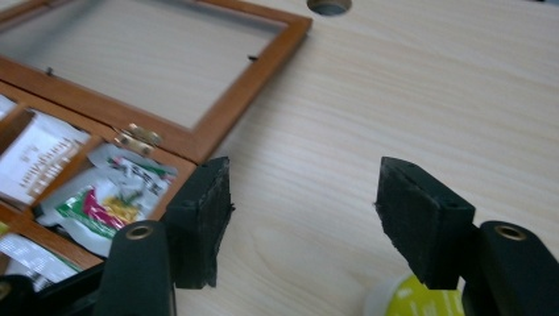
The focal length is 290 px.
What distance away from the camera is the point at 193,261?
72mm

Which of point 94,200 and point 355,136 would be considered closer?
point 94,200

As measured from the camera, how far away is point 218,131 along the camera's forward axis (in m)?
0.180

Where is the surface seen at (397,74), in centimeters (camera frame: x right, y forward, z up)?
(10.8, 26.1, 7.6)

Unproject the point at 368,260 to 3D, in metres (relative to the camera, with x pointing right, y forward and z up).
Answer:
(0.058, 0.184, -0.066)

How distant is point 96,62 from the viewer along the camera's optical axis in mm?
276

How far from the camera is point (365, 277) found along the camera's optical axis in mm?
179

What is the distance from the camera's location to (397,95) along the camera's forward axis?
0.249 meters

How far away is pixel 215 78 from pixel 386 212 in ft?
0.697

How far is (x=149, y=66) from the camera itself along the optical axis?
27.2cm

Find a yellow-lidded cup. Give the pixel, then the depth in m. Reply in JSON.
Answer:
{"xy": [411, 298], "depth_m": 0.113}

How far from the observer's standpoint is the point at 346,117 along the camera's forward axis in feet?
0.783

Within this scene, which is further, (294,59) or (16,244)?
(294,59)

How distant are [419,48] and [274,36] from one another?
0.142 meters

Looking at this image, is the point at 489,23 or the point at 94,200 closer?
the point at 94,200

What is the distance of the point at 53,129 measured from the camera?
0.610ft

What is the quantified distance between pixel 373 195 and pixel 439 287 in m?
0.133

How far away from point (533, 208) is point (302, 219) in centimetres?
16.0
